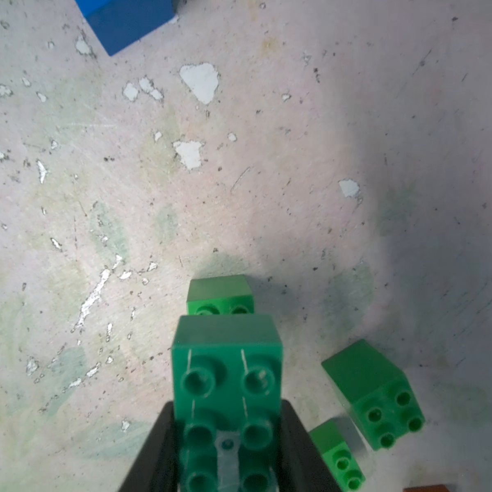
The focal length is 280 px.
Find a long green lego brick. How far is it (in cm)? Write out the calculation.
Location: (370, 381)
Endpoints: (347, 410), (404, 375)
Size in the image = √((404 − 347)² + (410 − 375)²) = 67 px
Physical size ≈ 3.3 cm
Distance from the camera = focal length × physical size / size in the image = 280 × 3.3 / 67 = 13.8 cm
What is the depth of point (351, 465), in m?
0.170
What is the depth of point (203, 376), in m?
0.081
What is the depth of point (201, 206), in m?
0.160
